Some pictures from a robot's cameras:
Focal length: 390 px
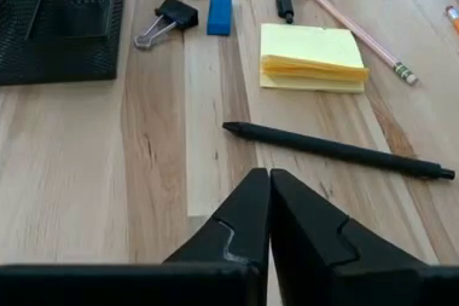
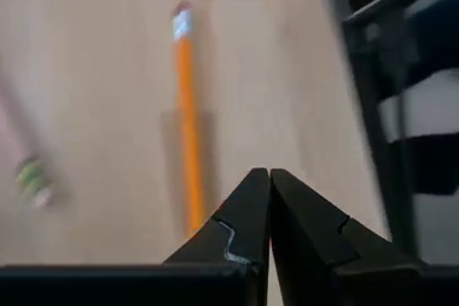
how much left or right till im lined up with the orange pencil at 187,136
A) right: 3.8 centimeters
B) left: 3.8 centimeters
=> B)
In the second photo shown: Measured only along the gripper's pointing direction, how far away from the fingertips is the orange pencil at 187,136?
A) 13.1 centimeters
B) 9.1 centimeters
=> B)
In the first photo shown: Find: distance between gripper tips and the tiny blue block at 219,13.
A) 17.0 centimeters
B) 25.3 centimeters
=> B)
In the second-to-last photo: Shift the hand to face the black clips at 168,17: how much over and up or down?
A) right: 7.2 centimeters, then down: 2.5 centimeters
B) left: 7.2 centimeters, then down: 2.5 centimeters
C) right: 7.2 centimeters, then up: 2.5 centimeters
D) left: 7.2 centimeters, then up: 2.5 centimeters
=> D)
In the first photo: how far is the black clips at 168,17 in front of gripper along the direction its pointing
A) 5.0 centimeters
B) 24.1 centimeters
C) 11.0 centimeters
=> B)
